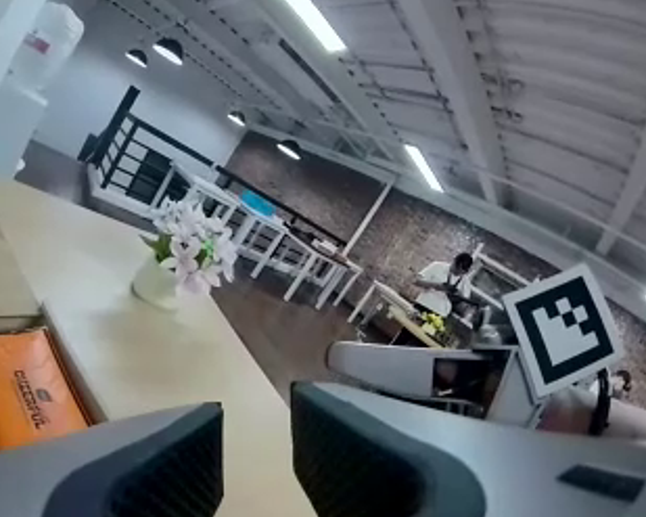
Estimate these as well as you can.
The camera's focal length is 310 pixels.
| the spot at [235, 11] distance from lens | 3.39 m. |
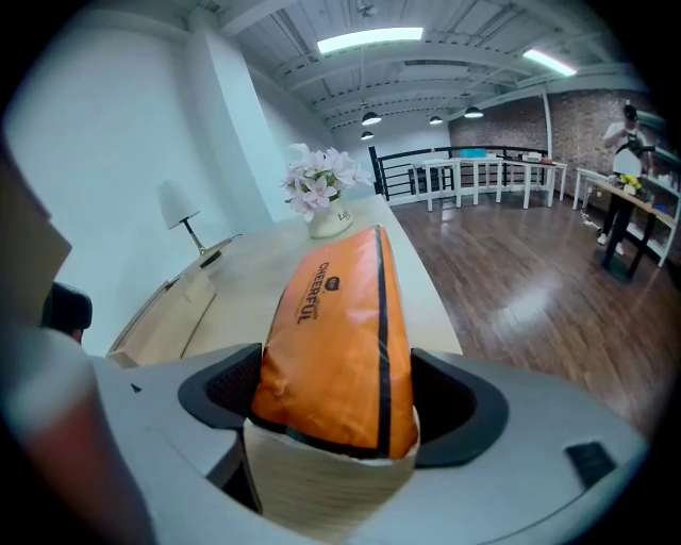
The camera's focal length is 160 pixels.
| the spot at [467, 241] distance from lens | 1.40 m. |
